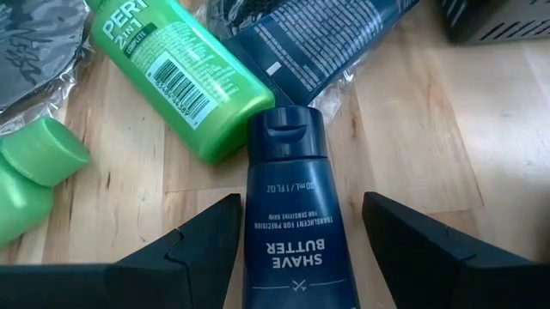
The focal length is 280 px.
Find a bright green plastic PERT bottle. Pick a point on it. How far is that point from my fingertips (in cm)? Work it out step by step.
Where the fingertips would meet: at (307, 202), depth ≈ 10.9 cm
Bright green plastic PERT bottle: at (203, 90), depth ≈ 10.1 cm
Forward = object depth - fingertip depth = 10.1 - 10.9 = -0.8 cm
Right of the fingertips ≈ -3.9 cm
Down from the fingertips ≈ -4.2 cm
Total distance = √(forward² + right² + down²) = √((-0.8)² + (-3.9)² + (-4.2)²) = 5.8 cm
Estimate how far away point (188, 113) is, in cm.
10.0
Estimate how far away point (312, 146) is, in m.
0.10
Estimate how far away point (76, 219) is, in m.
0.11
